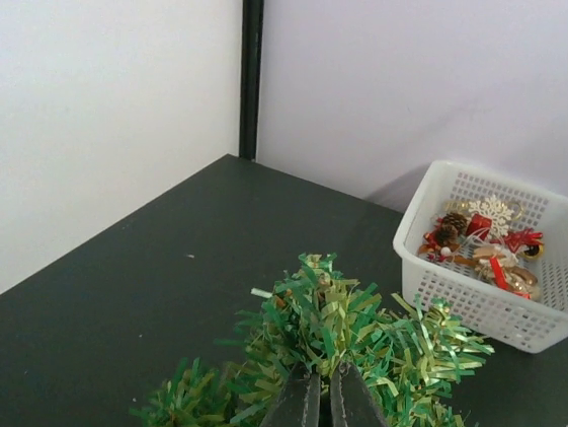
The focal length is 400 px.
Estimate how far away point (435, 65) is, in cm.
66.9
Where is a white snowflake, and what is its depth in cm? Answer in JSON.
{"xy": [493, 208], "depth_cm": 72.2}
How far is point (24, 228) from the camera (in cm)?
47.5
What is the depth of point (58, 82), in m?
0.448
